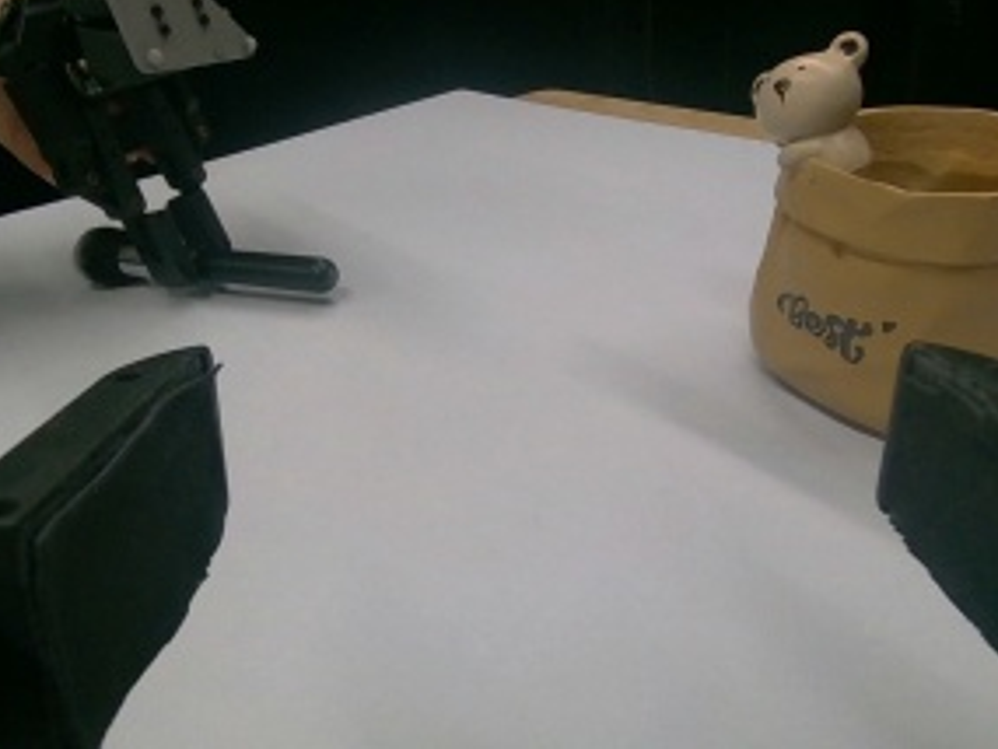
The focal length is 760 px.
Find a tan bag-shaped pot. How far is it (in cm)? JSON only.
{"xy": [922, 246], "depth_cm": 18.7}
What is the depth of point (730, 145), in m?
0.48
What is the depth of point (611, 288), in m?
0.33
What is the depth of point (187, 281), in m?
0.37
